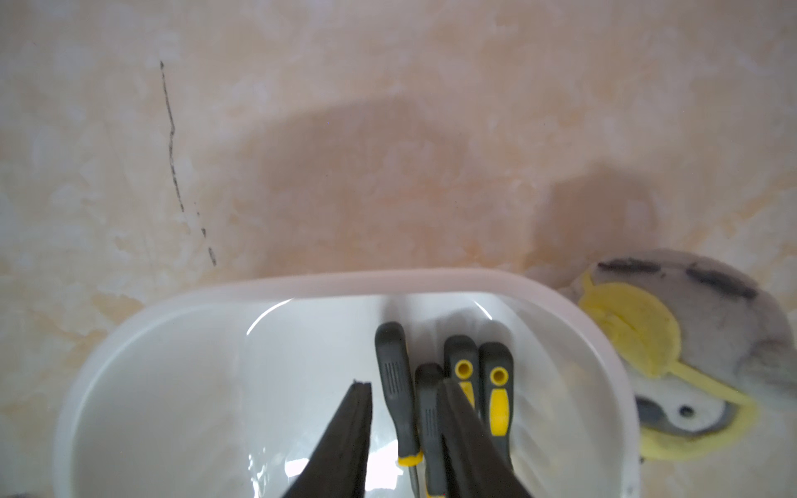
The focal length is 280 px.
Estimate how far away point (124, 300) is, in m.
0.14
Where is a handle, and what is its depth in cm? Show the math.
Position in the image: (391, 343)
Opposite edges: (386, 323), (410, 466)
Size in pixels = √((410 - 386)² + (466 - 323)²) = 145 px
Physical size ≈ 6.4 cm
Distance from the camera = focal length · physical size / size in pixels = 280 · 6.4 / 145 = 12.4 cm
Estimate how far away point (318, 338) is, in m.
0.14
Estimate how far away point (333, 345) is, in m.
0.14
